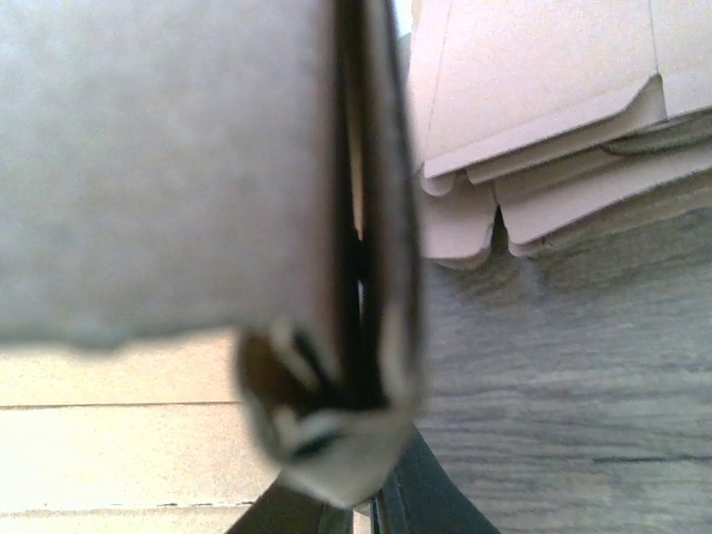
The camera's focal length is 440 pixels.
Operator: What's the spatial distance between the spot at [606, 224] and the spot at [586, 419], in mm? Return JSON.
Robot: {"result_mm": 88}
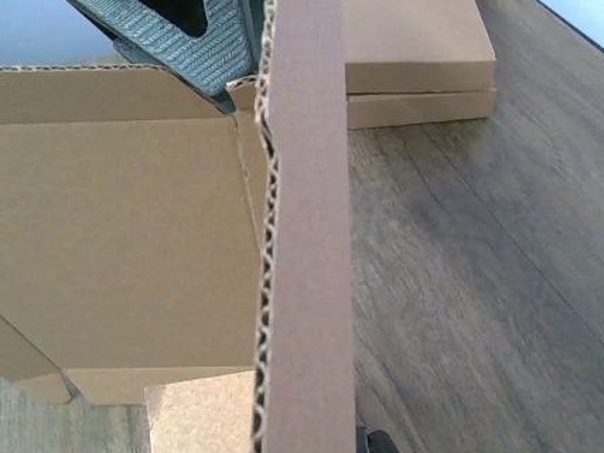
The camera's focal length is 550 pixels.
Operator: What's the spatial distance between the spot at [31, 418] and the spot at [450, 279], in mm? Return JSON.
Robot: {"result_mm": 285}
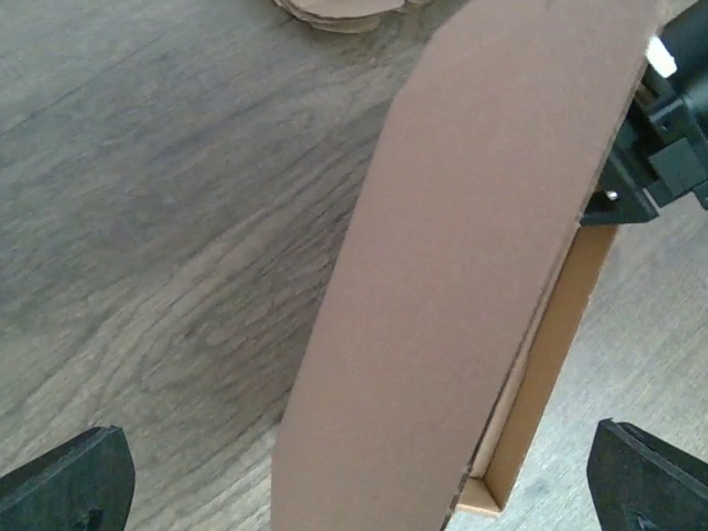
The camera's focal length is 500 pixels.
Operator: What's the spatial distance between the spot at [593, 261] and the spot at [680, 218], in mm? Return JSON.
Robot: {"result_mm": 159}
